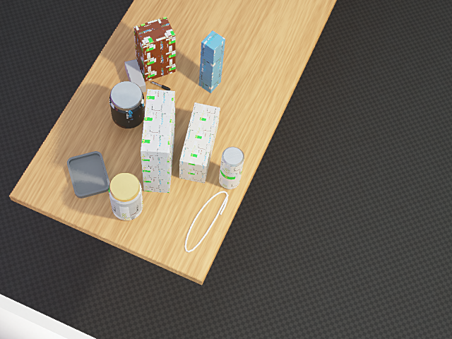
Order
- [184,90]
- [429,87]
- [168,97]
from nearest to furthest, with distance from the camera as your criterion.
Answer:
[168,97] < [184,90] < [429,87]

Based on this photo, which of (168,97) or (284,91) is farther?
(284,91)

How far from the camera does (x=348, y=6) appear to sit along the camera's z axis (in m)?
2.897

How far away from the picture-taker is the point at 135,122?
187.5cm

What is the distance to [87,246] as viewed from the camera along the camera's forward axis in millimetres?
2393

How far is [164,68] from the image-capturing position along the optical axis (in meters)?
1.944

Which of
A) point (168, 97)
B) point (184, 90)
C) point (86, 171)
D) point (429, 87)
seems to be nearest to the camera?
point (168, 97)

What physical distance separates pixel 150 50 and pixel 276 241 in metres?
0.873

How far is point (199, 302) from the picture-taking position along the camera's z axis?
2.334m

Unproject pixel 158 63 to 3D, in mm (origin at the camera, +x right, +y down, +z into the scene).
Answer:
(-174, -274, 1912)

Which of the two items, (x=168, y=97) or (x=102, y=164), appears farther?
(x=102, y=164)

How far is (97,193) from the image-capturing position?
5.931 ft

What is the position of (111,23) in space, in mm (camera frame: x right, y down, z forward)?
(-429, -549, 2787)

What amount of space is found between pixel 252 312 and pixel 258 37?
863mm

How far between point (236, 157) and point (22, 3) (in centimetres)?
146.2

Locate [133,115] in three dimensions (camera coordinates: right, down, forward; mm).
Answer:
(-229, -134, 1840)

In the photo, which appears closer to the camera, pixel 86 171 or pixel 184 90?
pixel 86 171

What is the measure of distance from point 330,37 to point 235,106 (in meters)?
1.013

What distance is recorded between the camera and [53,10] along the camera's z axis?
110.08 inches

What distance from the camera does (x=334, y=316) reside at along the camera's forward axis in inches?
92.23

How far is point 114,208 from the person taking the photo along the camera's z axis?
5.724 feet

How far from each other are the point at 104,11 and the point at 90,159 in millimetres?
1128

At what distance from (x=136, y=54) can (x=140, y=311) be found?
83.4 cm
